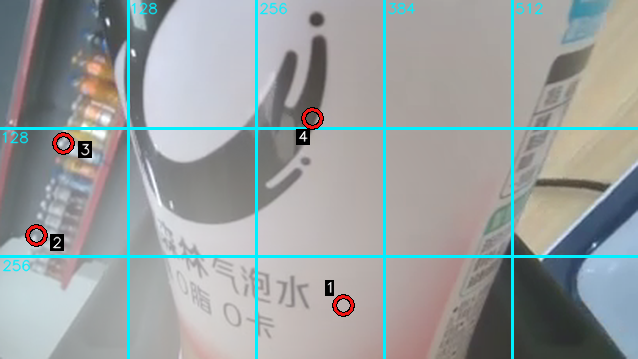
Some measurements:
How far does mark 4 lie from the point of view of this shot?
about 5.9 centimetres
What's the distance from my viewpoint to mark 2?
about 223.8 centimetres
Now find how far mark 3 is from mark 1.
about 224.4 centimetres
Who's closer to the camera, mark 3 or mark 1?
mark 1
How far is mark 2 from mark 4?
about 254.7 centimetres
